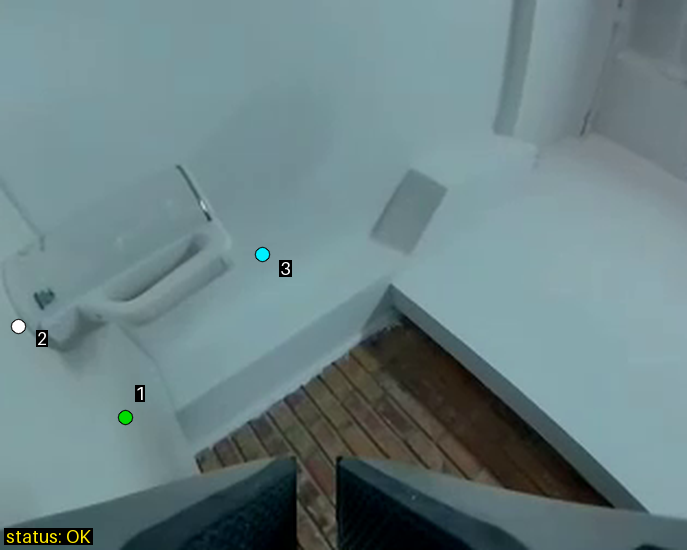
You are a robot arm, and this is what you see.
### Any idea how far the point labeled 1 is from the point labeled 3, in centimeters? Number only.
44.5

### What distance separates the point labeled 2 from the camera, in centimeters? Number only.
24.1

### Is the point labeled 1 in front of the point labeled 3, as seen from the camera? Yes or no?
Yes.

